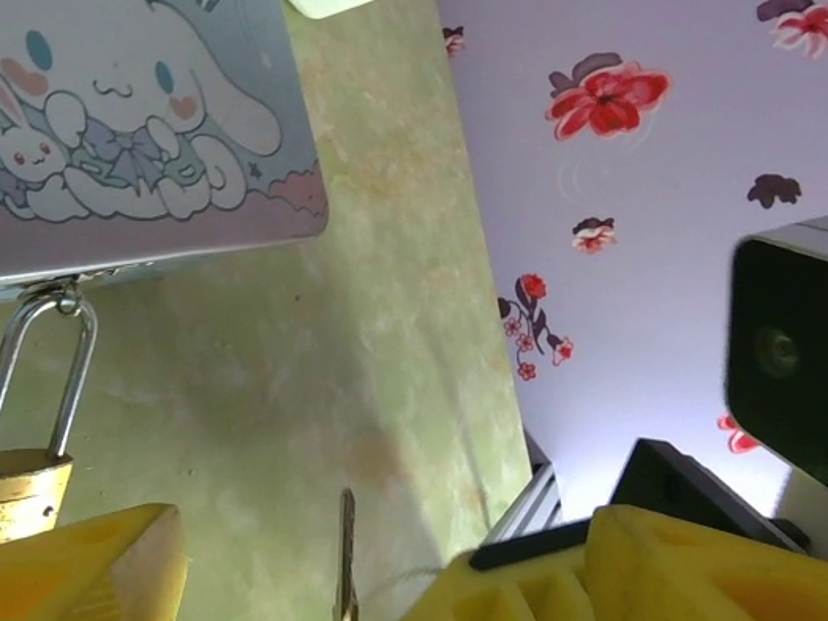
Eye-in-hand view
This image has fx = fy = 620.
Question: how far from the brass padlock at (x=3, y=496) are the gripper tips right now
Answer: 11.5 centimetres

